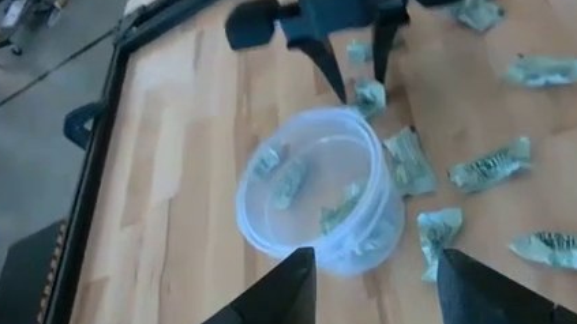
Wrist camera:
From the tips of the fingers, how far forward along the approach axis is the translucent cup? Round it. Say it as you would aloud. Answer: Twenty-six centimetres
Is the translucent cup leftward or rightward of the gripper? Answer: Left
